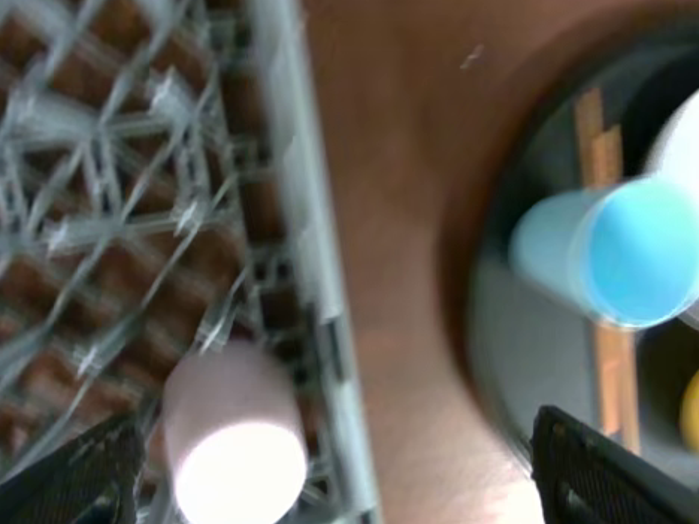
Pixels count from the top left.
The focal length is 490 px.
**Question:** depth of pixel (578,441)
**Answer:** 0.078 m

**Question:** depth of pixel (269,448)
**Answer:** 0.213 m

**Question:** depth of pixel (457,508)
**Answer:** 0.351 m

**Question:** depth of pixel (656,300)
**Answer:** 0.263 m

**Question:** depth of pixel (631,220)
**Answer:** 0.284 m

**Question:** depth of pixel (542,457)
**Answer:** 0.091 m

